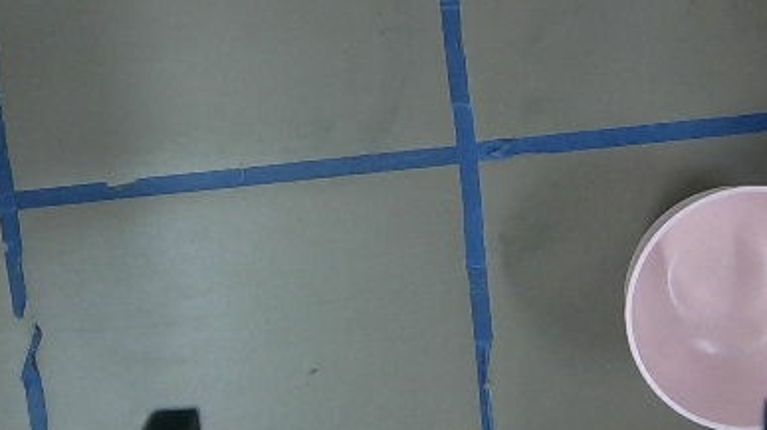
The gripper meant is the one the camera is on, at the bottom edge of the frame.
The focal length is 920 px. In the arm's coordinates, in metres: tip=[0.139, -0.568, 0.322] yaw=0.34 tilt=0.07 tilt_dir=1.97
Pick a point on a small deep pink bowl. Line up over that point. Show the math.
Small deep pink bowl: pixel (752, 308)
Where the gripper would land: (440, 183)
Offset right in the image ≈ 0.160 m
Offset up in the image ≈ -0.067 m
Image right, in the arm's axes = (cos(yaw), sin(yaw)) = (cos(0.34), sin(0.34)) = (0.943, 0.333)
Image up, in the arm's axes = (-sin(yaw), cos(yaw)) = (-0.333, 0.943)
Move = offset right × image right + offset up × image up = 0.160 × (0.943, 0.333) + (-0.067) × (-0.333, 0.943) = (0.173, -0.010) m
Goal = tip + move = (0.139, -0.568) + (0.173, -0.010) = (0.312, -0.578) m
Length of the move = √(0.173² + (-0.010)²) = 0.173 m
Lined up before moving (within 0.02 m)? 0.173 ≥ 0.02, so no
